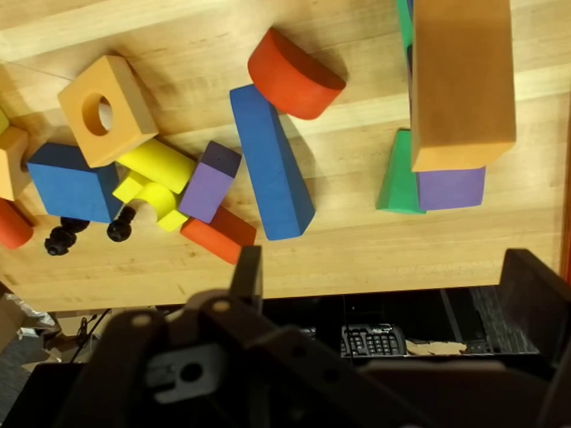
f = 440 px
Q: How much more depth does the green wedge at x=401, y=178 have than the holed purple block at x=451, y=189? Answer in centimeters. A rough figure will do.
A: 14 cm
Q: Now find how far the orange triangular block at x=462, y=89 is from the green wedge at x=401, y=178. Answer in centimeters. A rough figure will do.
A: 22 cm
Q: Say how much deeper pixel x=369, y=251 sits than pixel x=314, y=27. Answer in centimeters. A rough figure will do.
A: 18 cm
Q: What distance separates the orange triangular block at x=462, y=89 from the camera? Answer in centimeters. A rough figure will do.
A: 18 cm
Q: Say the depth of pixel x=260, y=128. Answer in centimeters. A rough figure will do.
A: 40 cm
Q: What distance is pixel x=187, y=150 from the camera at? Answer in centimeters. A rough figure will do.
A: 46 cm
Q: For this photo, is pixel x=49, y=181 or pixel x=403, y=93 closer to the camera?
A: pixel x=403, y=93
